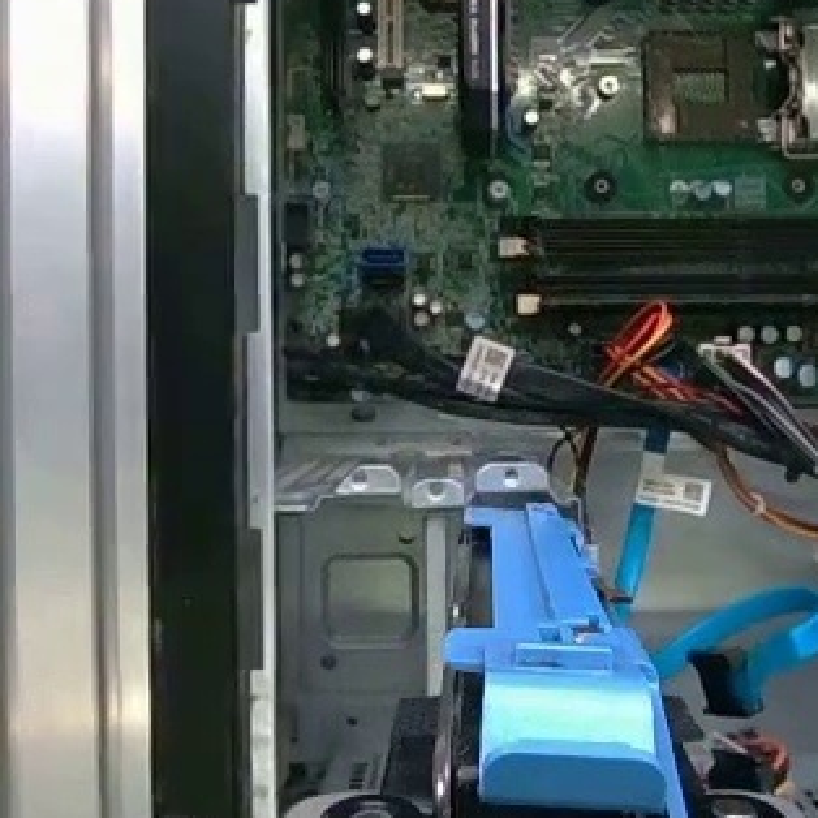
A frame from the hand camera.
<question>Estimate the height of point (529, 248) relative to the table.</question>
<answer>Its height is 29 mm.</answer>
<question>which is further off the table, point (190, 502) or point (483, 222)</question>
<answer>It's point (190, 502).</answer>
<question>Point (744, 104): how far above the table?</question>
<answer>Its height is 16 mm.</answer>
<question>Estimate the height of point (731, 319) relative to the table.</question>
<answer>It's 21 mm up.</answer>
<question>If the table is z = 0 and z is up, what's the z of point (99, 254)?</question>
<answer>Its height is 0 mm.</answer>
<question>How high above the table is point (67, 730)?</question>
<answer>It's 0 mm up.</answer>
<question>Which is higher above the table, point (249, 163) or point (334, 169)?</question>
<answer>Point (249, 163) is higher.</answer>
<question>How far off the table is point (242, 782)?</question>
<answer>Its height is 170 mm.</answer>
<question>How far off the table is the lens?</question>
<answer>The camera is at 404 mm.</answer>
